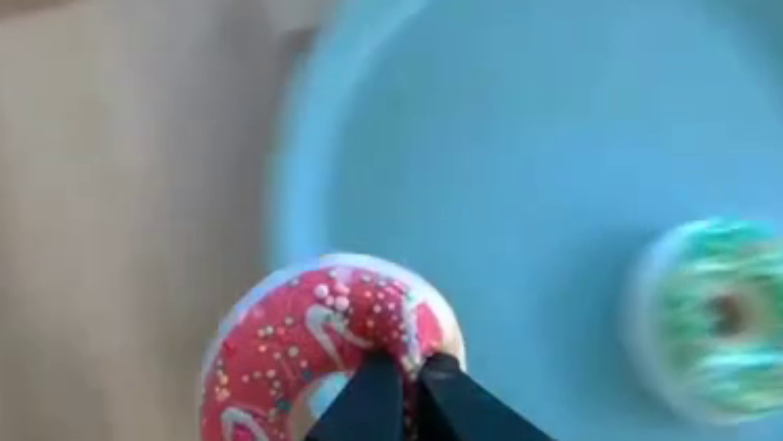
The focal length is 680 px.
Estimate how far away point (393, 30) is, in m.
0.172
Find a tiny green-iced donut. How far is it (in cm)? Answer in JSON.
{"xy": [729, 305], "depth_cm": 17.3}
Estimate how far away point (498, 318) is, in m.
0.176
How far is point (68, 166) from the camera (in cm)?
16.6
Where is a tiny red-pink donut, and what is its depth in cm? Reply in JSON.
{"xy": [339, 307], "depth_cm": 11.1}
